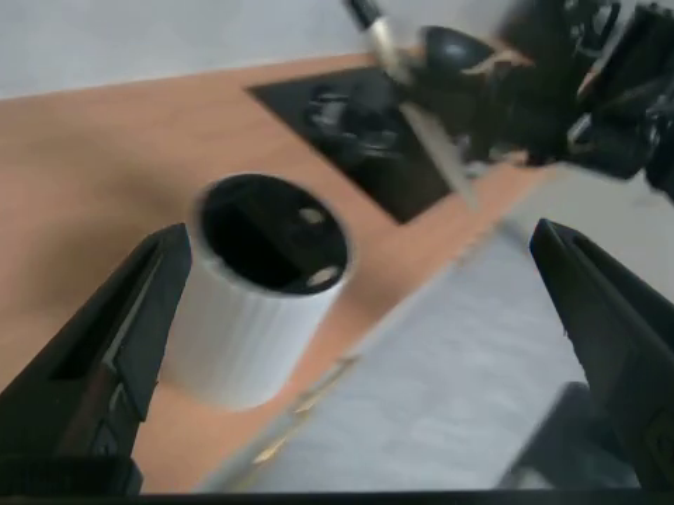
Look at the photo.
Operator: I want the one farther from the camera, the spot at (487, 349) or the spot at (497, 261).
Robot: spot at (497, 261)
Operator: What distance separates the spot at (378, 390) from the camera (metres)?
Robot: 1.53
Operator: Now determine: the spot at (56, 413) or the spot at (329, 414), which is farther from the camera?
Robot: spot at (329, 414)
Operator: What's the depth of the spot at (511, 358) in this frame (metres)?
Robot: 1.96
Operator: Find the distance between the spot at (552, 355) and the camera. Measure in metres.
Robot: 2.10
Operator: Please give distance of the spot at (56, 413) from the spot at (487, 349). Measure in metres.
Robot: 1.99
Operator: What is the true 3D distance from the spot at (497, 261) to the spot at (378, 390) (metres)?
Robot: 1.02
